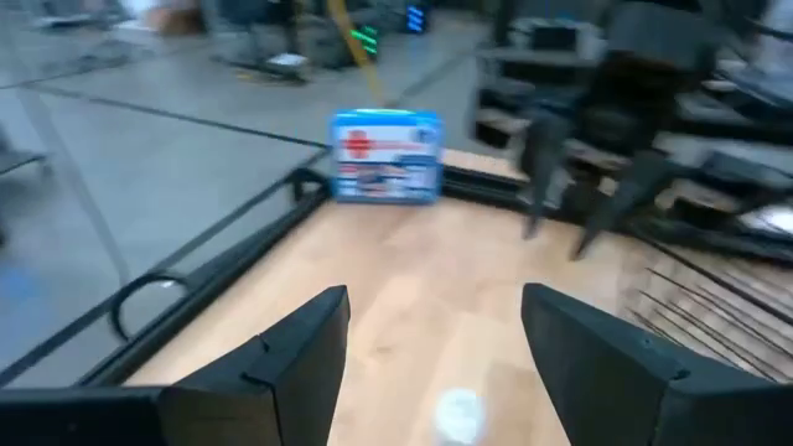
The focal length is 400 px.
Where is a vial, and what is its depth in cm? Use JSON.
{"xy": [459, 415], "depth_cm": 28.2}
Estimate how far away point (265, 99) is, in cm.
385.3
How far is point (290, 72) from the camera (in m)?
4.370
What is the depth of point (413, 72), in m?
4.515
